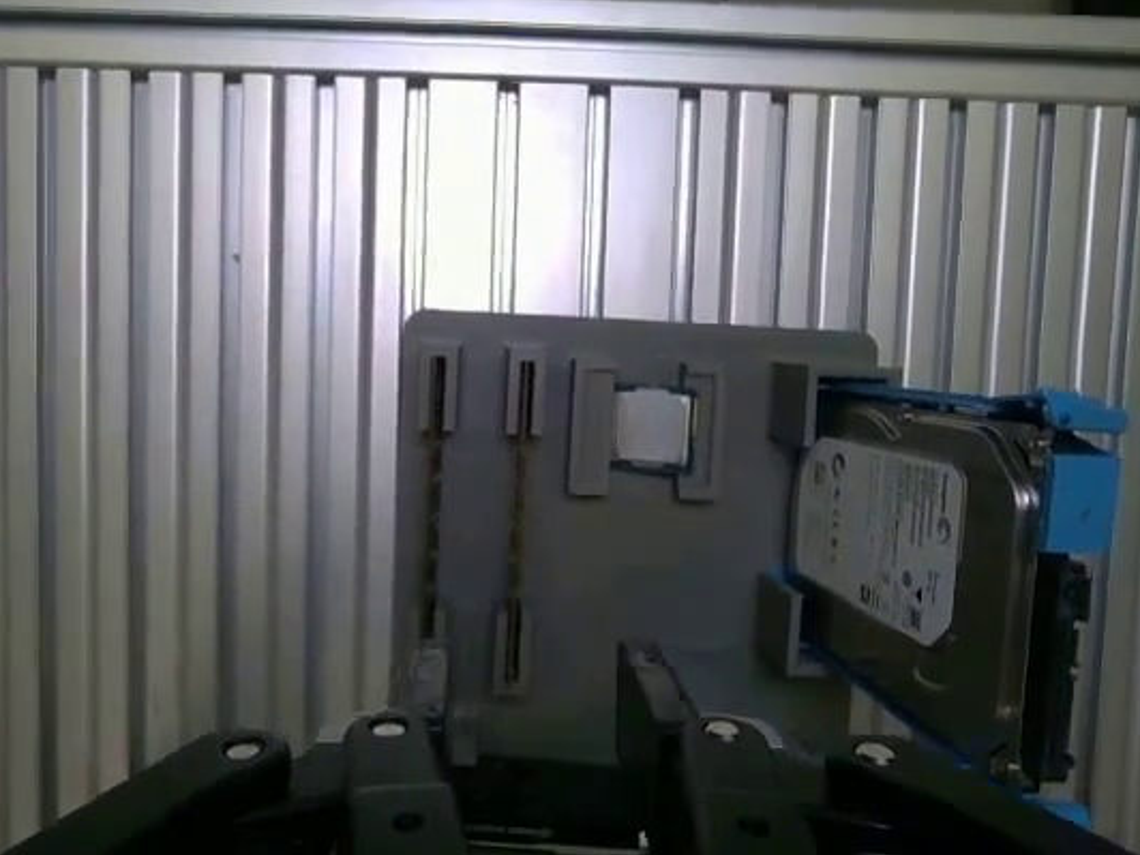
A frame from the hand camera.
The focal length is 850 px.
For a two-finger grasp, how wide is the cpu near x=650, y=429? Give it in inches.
1.2
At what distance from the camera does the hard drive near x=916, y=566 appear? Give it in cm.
27.0
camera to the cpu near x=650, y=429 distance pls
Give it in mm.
358
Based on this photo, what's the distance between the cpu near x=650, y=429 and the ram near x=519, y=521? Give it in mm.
68
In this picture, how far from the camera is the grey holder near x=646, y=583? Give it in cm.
37.0
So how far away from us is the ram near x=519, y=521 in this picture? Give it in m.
0.365
